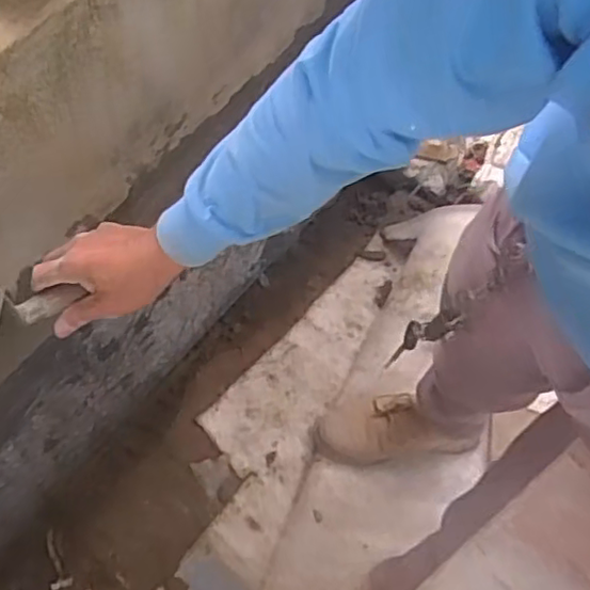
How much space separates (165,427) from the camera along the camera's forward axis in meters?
1.429

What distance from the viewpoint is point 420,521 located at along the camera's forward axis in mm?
1320

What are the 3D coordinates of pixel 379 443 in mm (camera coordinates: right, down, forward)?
(139, 261, 1321)

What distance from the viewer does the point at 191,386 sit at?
1382 mm

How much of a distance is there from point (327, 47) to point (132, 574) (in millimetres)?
1105

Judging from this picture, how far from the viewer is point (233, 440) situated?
136.1cm

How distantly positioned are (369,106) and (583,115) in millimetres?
135

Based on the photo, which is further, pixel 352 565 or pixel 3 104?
pixel 352 565

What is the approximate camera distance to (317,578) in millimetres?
1261

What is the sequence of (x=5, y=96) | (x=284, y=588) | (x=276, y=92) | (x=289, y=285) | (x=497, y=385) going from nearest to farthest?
(x=276, y=92) < (x=5, y=96) < (x=497, y=385) < (x=284, y=588) < (x=289, y=285)

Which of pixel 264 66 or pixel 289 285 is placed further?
pixel 289 285

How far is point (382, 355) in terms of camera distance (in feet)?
4.632

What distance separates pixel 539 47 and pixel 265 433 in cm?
116.7

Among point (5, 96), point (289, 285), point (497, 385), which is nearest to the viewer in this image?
point (5, 96)

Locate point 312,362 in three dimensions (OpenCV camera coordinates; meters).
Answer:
(0.022, 0.130, 1.441)

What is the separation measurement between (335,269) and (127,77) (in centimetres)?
92.5

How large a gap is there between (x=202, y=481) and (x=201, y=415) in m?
0.128

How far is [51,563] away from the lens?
1294 millimetres

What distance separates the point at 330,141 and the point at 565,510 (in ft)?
0.800

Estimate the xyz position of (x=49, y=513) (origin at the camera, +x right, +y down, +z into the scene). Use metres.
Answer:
(-0.490, 0.423, 1.292)

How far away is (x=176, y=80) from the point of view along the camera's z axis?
779 millimetres

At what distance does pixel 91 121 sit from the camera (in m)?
0.678
